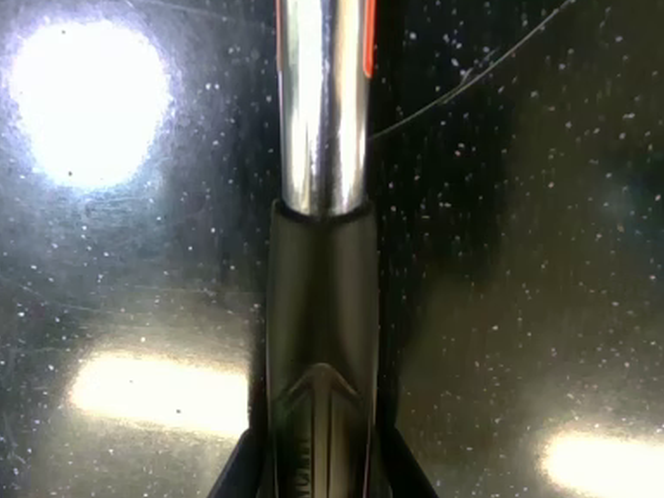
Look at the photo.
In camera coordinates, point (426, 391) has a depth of 3.7 in.
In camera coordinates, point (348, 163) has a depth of 2.9 in.
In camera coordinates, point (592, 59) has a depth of 2.7 in.
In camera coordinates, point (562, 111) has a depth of 2.8 in.
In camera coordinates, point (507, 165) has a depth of 3.0 in.
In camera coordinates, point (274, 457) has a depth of 3.3 in.
